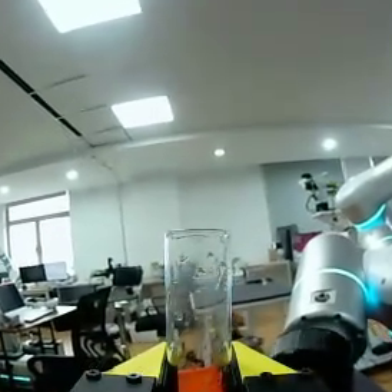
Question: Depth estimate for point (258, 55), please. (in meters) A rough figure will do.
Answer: 2.5

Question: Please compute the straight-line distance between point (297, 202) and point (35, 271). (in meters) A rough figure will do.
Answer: 5.1

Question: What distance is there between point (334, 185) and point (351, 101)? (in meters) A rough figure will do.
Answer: 1.7

